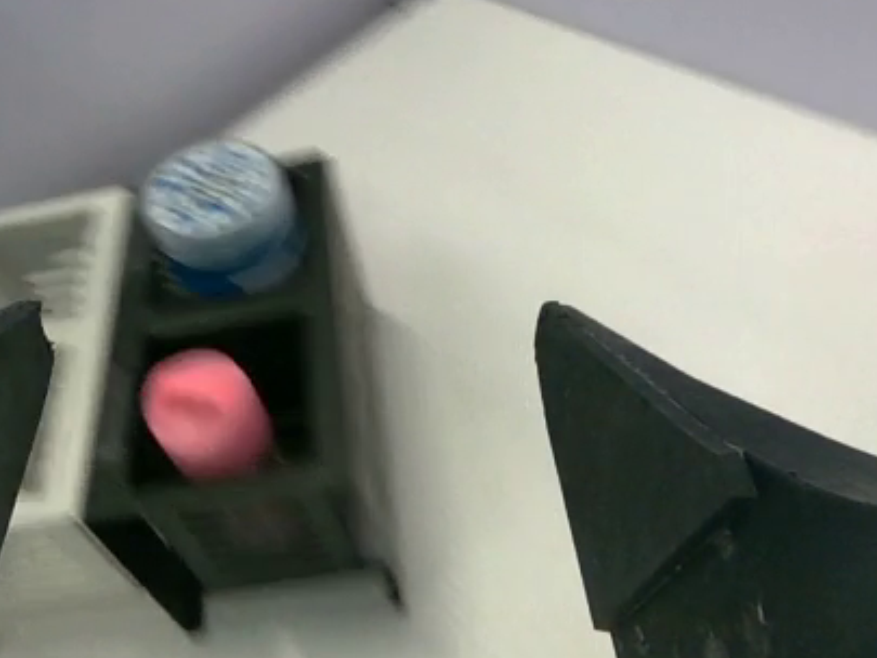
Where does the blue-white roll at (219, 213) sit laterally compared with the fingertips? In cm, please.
Something like 4.1 cm left.
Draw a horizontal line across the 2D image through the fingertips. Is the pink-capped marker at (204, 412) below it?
Yes.
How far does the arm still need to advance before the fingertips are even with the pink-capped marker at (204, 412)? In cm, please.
It's 6.9 cm.
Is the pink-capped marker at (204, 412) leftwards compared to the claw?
Yes
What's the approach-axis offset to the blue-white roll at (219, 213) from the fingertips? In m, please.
The blue-white roll at (219, 213) is 0.161 m ahead.
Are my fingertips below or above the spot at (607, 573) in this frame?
In the frame, the fingertips are above the spot at (607, 573).
